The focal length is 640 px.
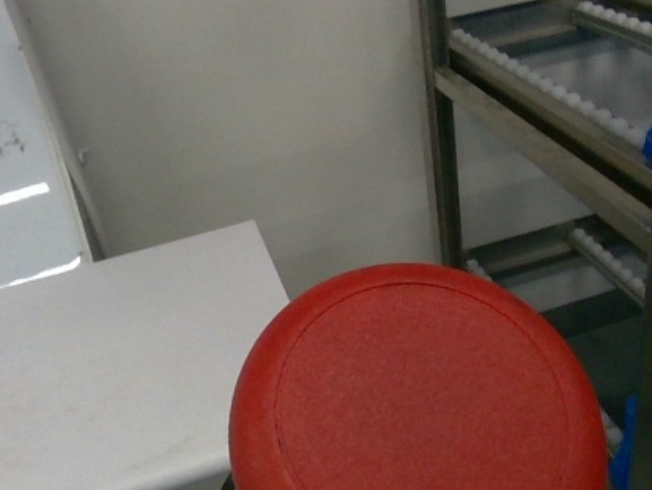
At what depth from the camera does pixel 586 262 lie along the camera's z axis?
157.6 cm

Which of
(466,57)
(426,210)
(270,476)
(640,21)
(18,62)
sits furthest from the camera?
(426,210)

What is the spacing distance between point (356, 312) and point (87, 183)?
3.169 feet

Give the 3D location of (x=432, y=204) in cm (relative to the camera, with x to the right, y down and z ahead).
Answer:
(20.7, -8.1, 125.9)

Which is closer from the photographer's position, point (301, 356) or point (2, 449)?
point (301, 356)

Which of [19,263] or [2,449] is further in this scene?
[19,263]

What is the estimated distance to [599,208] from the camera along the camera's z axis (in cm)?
75.7

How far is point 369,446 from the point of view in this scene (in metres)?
0.06

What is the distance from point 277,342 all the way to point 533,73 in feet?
3.48

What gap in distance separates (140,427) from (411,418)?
58.0cm

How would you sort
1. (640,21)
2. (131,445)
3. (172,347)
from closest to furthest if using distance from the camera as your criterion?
(131,445)
(172,347)
(640,21)

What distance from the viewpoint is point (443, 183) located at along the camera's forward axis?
1.21m

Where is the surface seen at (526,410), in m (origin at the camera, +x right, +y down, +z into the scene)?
(0.020, 0.017, 0.063)

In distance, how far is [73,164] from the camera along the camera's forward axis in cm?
94.0

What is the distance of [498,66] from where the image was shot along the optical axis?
1017 millimetres

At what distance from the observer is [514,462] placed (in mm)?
60

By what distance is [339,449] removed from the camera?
61mm

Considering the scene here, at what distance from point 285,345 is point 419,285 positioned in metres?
0.02

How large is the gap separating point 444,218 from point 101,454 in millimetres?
842

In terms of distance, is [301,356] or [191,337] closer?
[301,356]

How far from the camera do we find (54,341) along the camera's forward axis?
0.76 meters

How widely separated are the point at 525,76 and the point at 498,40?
288mm

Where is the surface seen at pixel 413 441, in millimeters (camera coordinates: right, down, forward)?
(8, 19, 61)
